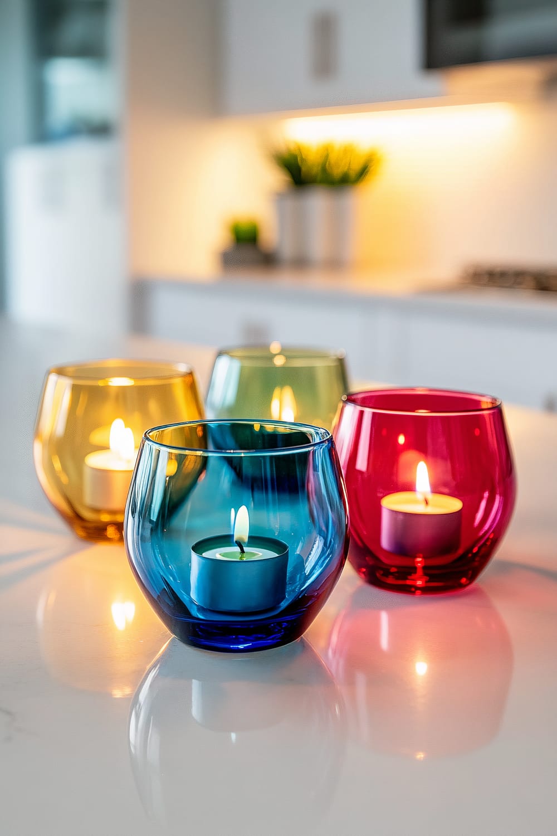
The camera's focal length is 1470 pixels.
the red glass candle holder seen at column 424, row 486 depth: 67 cm.
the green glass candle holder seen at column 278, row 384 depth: 81 cm.
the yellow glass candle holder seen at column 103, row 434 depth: 74 cm.
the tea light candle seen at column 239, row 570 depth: 58 cm.
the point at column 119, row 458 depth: 74 cm.
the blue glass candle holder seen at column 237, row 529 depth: 59 cm.
